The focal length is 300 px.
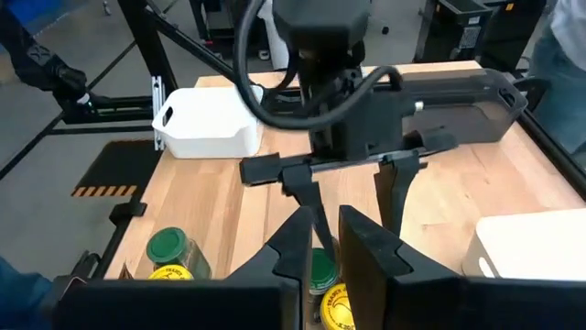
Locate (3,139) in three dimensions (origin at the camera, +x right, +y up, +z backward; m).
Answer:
(-2.043, 0.190, -2.067)

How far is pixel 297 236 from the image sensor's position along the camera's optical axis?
0.078 metres

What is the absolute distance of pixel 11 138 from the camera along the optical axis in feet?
6.792

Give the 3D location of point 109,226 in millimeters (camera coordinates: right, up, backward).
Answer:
(-929, -301, -1481)

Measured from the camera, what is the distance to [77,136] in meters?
2.067

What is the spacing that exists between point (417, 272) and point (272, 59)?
2584 mm

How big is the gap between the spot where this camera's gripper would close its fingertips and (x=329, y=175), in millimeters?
423

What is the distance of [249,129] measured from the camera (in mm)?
530

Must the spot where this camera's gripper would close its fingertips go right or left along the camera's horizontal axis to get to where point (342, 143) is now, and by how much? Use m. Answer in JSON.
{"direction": "right", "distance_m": 0.024}

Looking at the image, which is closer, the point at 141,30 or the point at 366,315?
the point at 366,315

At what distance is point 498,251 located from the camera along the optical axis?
1.067 ft

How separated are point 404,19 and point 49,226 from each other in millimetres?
3451

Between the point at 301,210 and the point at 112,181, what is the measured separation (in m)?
1.919

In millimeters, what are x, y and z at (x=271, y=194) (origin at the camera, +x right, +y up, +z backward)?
(-39, -48, -509)

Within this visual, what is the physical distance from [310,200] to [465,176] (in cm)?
38.4

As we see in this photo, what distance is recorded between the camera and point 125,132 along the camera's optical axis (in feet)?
6.726

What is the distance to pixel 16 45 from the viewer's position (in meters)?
0.575

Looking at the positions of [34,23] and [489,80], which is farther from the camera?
[34,23]

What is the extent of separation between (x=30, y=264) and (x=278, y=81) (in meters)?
1.486

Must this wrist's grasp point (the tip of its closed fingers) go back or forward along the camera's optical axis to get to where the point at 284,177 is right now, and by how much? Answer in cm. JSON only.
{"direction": "forward", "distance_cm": 12.2}

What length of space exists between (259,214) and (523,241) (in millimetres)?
350

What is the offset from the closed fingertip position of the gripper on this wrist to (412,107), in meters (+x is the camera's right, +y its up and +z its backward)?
(0.068, 0.057, -0.086)

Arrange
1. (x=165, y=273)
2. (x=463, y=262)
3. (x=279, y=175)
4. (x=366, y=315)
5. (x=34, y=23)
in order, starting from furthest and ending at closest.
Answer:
(x=34, y=23) → (x=463, y=262) → (x=165, y=273) → (x=279, y=175) → (x=366, y=315)

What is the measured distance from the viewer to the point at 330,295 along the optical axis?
27.8cm

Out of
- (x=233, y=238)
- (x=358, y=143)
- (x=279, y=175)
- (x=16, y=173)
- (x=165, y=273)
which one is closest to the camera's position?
(x=358, y=143)

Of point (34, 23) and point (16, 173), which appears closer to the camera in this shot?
point (16, 173)

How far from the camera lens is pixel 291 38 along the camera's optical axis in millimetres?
182
